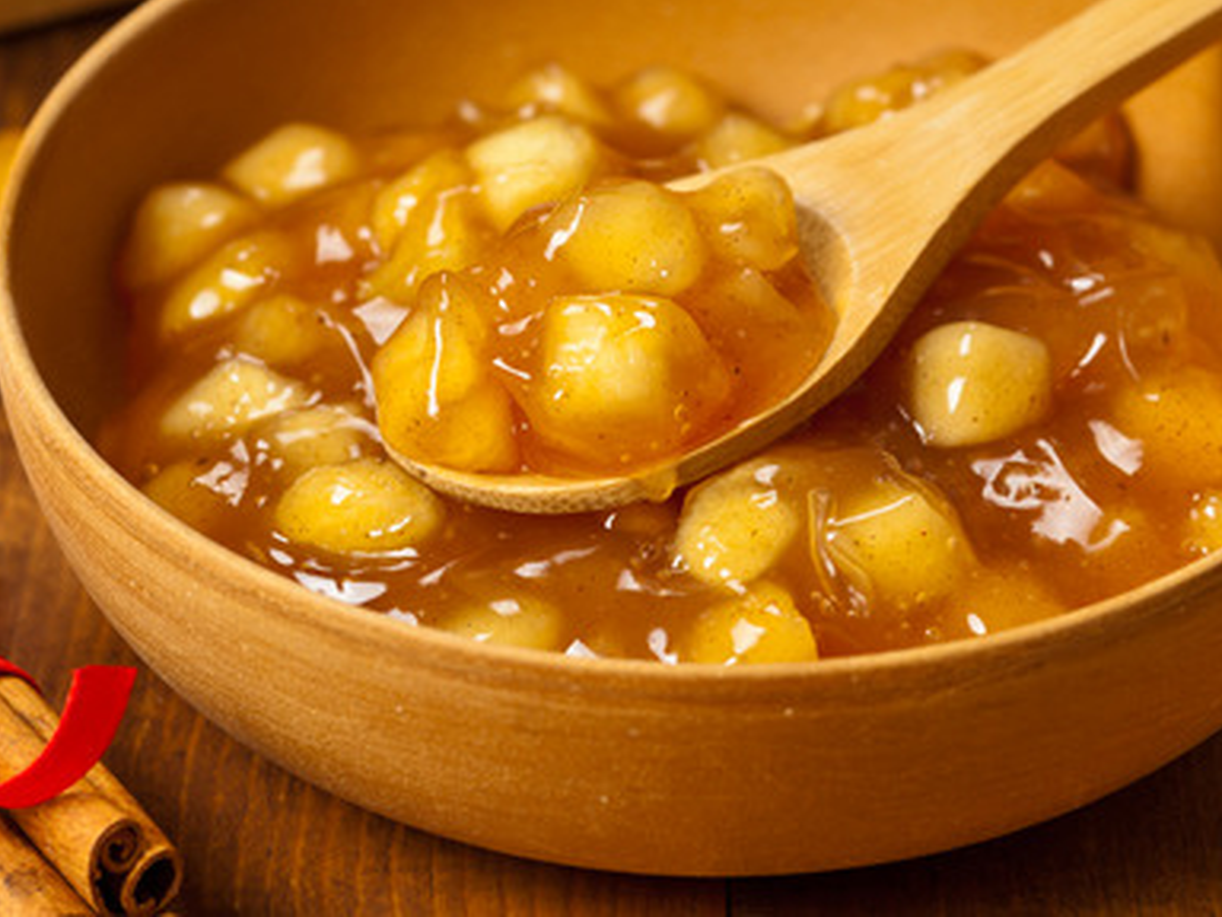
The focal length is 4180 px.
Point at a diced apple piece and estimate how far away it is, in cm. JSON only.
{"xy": [625, 380], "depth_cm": 41.4}
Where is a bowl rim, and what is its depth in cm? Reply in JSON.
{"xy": [698, 676], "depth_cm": 38.3}
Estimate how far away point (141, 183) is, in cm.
48.1
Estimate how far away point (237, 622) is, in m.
0.399
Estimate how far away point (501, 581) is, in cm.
41.9
